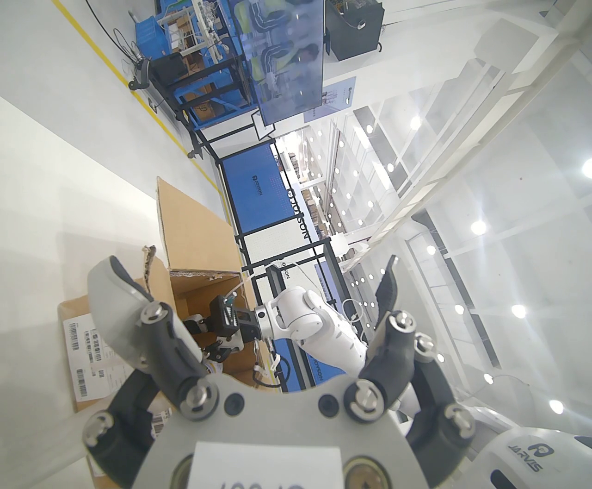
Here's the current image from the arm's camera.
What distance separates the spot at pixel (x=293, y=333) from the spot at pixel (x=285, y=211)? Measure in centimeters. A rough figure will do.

Straight-line distance, the spot at pixel (x=293, y=333) to the spot at pixel (x=285, y=211): 321 centimeters.

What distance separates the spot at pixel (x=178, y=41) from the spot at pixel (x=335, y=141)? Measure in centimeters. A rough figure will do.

Straight-line distance, the spot at pixel (x=178, y=41) to the spot at pixel (x=335, y=141): 316 centimeters.

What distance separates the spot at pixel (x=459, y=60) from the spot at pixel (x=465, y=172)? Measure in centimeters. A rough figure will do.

Straight-line distance, the spot at pixel (x=459, y=60) to the spot at pixel (x=465, y=172): 198 centimeters.

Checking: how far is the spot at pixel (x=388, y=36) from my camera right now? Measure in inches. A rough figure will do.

From the lens, the spot at pixel (x=388, y=36) is about 123 inches away.

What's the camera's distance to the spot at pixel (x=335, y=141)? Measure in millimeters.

The z-distance from the camera to the spot at pixel (x=335, y=141) is 4598 millimeters.

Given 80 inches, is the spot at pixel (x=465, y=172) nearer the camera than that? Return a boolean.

false

